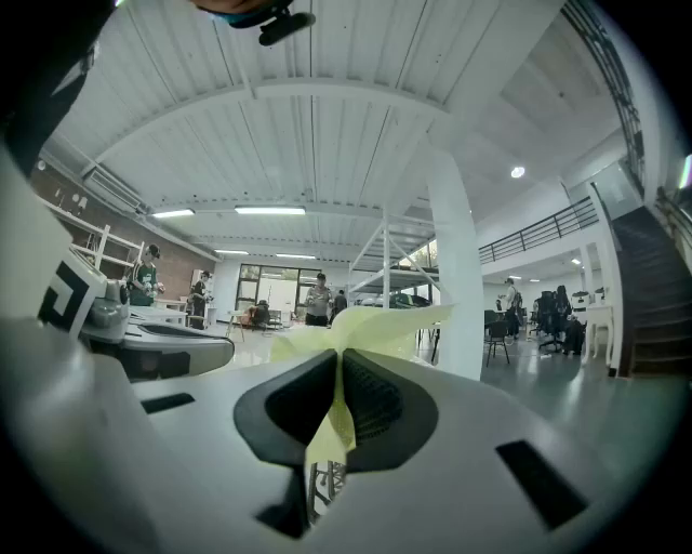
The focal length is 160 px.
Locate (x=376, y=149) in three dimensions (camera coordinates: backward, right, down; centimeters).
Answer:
(-167.6, 41.7, -145.3)

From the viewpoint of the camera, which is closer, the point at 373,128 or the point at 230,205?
the point at 373,128

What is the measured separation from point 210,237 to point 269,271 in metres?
2.22

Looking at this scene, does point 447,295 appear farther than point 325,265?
No

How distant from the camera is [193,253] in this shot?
418.0cm

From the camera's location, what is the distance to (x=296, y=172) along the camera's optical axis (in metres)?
2.10

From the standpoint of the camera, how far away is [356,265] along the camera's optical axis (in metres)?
2.81

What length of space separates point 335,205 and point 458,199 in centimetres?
205.0

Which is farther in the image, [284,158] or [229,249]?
[229,249]

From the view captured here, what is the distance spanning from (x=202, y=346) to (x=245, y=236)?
16.827 ft

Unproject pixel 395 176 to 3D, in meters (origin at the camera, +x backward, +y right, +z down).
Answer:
(-2.063, 0.750, -1.328)

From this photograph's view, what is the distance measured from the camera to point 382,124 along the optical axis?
1.35 metres

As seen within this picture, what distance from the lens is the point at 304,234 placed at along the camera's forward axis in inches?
163.94

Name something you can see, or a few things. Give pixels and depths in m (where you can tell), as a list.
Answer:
- cloth (348, 327)
- white column (461, 281): 0.986 m

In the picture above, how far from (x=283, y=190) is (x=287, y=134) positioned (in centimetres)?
106.3

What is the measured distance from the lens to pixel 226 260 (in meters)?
4.69

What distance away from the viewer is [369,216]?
2812 millimetres

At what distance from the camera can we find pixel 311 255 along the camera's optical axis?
4742mm
